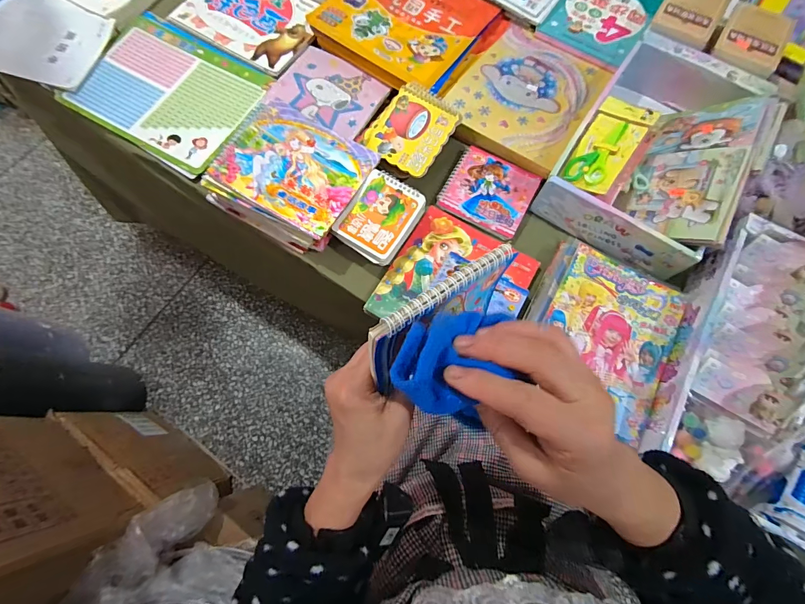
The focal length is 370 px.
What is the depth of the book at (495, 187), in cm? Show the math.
Edges: (451, 173), (527, 211)
Real size across the line of sight ≈ 15.2 cm
Apparent size = √((527 - 451)² + (211 - 173)²) = 85 px
Distance = focal length × real size / apparent size = 370 × 15.2 / 85 = 66.2 cm
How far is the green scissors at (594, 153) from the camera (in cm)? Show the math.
Edges: (607, 117), (574, 183)
Real size across the line of sight ≈ 12.3 cm
Apparent size = √((607 - 574)² + (183 - 117)²) = 74 px
Distance = focal length × real size / apparent size = 370 × 12.3 / 74 = 61.5 cm
